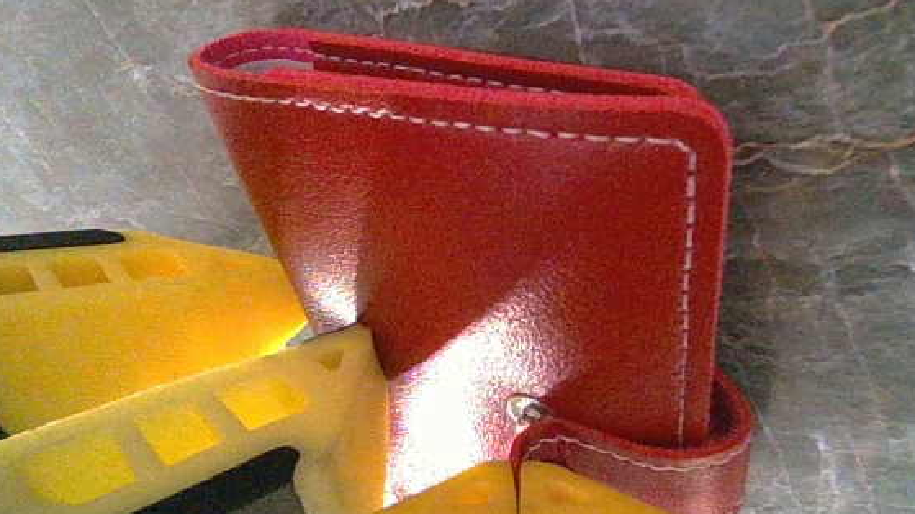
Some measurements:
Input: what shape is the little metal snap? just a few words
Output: small and round
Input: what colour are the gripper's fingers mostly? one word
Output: yellow
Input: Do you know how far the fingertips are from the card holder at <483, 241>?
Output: 3.9 centimetres.
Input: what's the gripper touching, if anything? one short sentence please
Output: it's touching a red leather wallet or card holder with white stitching.
